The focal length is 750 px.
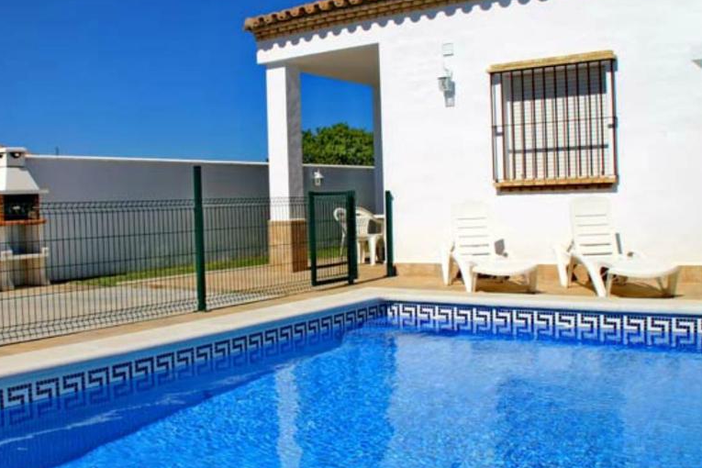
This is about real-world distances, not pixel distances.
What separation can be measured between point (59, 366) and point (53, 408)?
13.8 inches

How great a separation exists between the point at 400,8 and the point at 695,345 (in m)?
6.63

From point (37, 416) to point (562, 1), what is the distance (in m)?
8.55

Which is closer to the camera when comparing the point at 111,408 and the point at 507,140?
the point at 111,408

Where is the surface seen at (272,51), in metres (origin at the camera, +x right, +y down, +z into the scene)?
(-1.36, -3.14, 12.87)

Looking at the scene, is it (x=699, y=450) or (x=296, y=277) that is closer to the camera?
(x=699, y=450)

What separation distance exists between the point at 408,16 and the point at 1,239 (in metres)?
7.54

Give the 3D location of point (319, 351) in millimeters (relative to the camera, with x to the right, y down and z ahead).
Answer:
(-326, 1212, 7780)

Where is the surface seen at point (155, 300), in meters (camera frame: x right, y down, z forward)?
(-2.62, 0.89, 9.94)

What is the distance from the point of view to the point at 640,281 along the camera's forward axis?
10659mm

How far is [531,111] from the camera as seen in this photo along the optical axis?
36.0 ft

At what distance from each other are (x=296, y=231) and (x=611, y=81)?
552cm

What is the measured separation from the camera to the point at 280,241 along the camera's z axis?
12957 mm

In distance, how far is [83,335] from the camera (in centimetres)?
724

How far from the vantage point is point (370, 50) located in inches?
488

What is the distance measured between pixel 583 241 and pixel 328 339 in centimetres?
388

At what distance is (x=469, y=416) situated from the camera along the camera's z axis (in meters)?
5.51

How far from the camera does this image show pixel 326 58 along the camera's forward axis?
12755 mm

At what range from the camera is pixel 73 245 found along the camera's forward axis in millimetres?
13579

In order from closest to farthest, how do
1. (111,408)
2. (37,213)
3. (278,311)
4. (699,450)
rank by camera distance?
(699,450)
(111,408)
(278,311)
(37,213)

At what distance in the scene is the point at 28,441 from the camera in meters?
4.97

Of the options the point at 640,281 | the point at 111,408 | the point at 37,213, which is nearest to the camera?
the point at 111,408

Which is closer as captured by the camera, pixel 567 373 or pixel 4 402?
pixel 4 402
